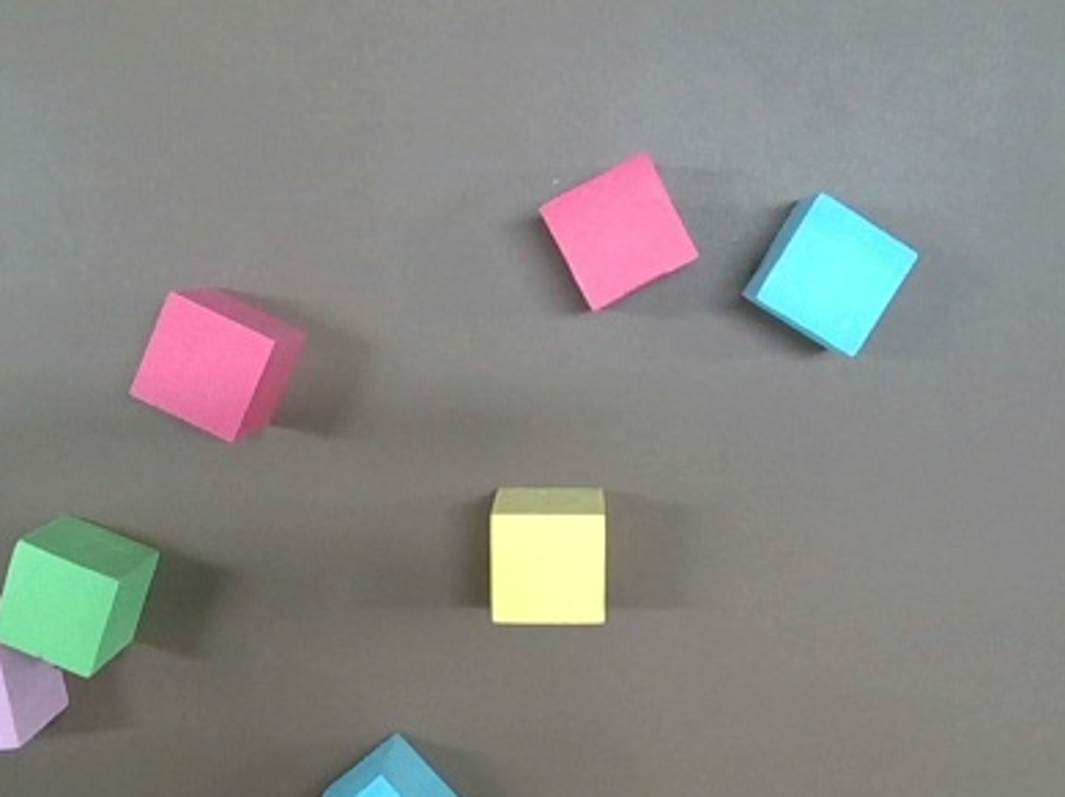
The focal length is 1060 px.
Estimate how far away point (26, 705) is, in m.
0.592
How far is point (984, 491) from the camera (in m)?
0.598
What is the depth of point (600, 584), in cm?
55.0
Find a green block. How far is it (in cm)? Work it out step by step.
Position in the image: (78, 576)
Endpoints: (48, 661), (98, 527)
Apparent span = √((98 - 48)² + (661 - 527)²) = 143 px
Real span ≈ 7.8 cm
Depth = focal length · real span / apparent span = 1060 · 7.8 / 143 = 57.8 cm
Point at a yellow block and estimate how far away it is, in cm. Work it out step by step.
Position in the image: (546, 532)
Endpoints: (491, 555), (603, 555)
Apparent span = 603 - 491 = 112 px
Real span ≈ 5.8 cm
Depth = focal length · real span / apparent span = 1060 · 5.8 / 112 = 54.9 cm
